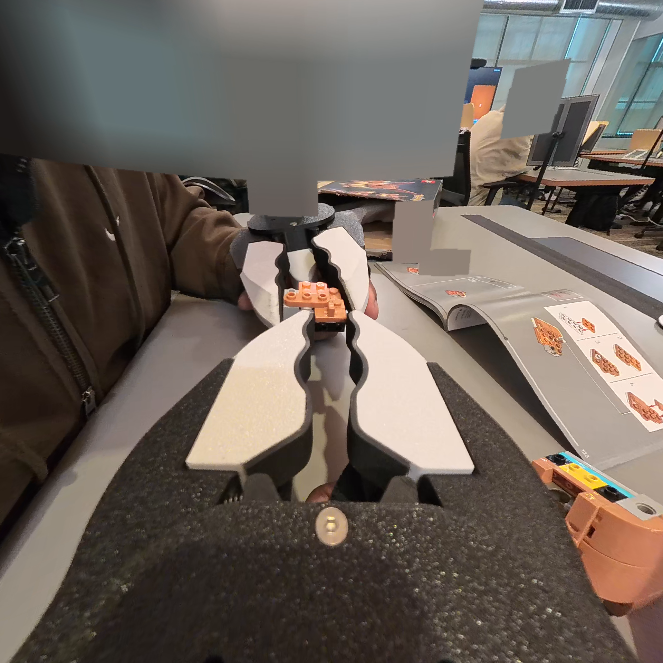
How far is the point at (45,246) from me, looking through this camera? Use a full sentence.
By my estimate, the point at (45,246) is 16.9 centimetres from the camera.
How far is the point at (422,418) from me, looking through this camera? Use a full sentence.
By my estimate, the point at (422,418) is 7.6 centimetres from the camera.
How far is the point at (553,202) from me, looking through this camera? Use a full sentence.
By my estimate, the point at (553,202) is 423.4 centimetres from the camera.
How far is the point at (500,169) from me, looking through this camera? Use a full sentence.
By my estimate, the point at (500,169) is 200.4 centimetres from the camera.
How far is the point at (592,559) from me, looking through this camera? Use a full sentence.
By my estimate, the point at (592,559) is 12.2 centimetres from the camera.
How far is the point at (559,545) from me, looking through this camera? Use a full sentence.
By my estimate, the point at (559,545) is 5.2 centimetres from the camera.
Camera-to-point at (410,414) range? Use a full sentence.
By my estimate, the point at (410,414) is 7.6 centimetres from the camera.
